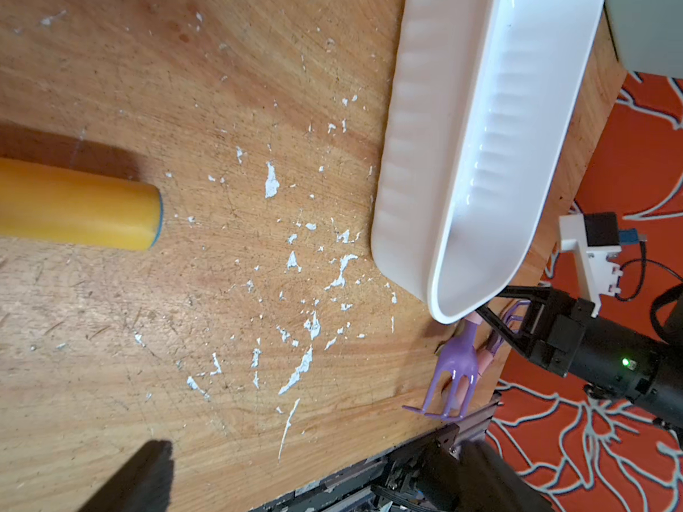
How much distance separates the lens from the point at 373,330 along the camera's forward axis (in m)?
0.34

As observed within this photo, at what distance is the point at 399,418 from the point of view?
445mm

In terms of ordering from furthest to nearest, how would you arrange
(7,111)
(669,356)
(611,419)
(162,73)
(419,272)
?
1. (611,419)
2. (669,356)
3. (419,272)
4. (162,73)
5. (7,111)

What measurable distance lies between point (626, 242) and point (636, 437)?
0.43 meters

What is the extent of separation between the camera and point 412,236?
241 millimetres

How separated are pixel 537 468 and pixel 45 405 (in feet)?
2.65

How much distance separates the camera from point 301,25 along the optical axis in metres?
0.18

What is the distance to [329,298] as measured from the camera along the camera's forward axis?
0.903ft

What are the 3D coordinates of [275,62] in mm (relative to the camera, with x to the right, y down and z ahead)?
(-33, -89, 180)

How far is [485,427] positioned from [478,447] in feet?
2.53

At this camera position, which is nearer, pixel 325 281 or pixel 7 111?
pixel 7 111

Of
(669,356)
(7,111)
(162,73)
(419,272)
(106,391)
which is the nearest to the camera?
(7,111)

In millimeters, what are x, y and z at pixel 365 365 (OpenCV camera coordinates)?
(20, 90, 345)

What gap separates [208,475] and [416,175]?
221mm

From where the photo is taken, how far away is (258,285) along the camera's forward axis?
0.22 meters

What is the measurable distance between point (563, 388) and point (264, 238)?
708 millimetres

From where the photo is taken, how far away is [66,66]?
12.2 centimetres

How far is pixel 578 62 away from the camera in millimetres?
292

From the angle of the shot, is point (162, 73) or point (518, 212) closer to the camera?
point (162, 73)

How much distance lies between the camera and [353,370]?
334 mm

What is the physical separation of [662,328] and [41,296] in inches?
17.86

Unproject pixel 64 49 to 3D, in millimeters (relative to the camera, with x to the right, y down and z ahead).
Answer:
(-95, -66, 120)

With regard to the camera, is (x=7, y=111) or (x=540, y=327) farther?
(x=540, y=327)
